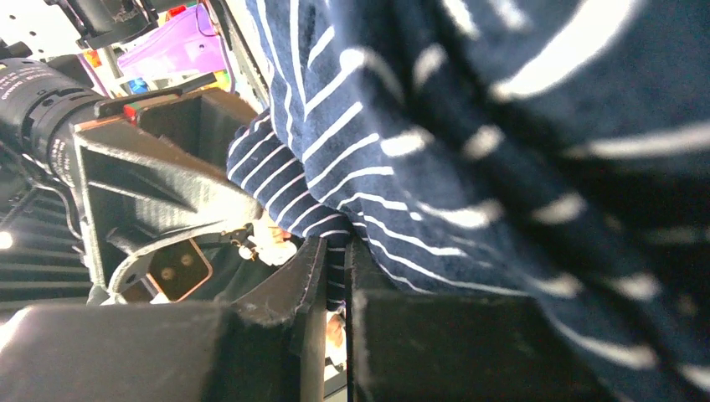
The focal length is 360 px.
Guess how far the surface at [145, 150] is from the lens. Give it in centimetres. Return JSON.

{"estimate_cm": 15.3}

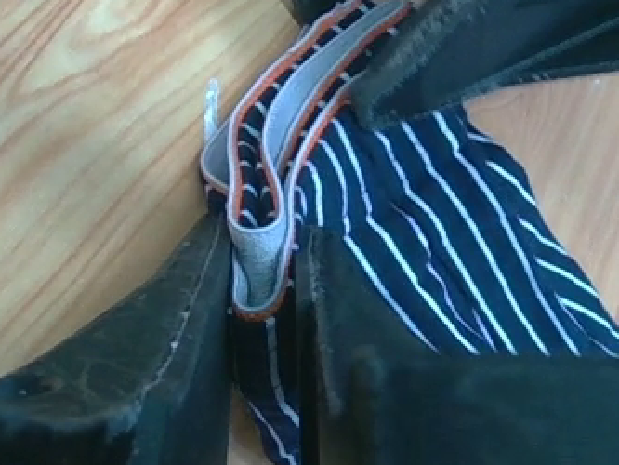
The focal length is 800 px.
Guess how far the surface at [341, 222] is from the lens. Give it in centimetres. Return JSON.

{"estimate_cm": 16.1}

